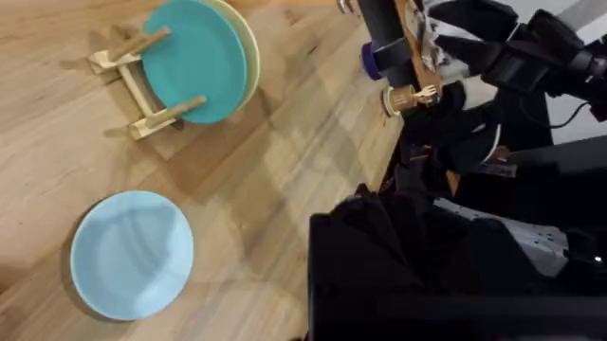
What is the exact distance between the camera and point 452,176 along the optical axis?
1975mm

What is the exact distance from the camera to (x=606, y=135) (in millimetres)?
1904

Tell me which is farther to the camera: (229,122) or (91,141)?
(229,122)

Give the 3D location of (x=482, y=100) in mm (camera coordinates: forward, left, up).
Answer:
(1516, -796, 321)

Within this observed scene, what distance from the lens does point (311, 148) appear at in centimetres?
59.7

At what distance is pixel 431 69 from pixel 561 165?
0.89 m

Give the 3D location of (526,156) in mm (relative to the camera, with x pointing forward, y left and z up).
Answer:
(2032, -1330, 100)

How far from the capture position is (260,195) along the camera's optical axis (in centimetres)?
47.3

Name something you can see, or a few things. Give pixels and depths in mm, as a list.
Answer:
- teal plate [194,61]: 328 mm
- pale blue plate [131,255]: 315 mm
- cream plate [248,43]: 323 mm

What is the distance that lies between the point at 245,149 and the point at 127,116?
0.16 meters

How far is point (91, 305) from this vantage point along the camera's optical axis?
279 mm

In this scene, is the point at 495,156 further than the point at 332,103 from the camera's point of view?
Yes

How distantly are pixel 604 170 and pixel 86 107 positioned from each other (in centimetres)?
229.4

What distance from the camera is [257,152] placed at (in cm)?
48.5

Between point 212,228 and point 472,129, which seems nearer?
point 212,228

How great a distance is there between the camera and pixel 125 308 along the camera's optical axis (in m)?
0.30

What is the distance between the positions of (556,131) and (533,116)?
0.15 m

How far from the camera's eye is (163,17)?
319 millimetres
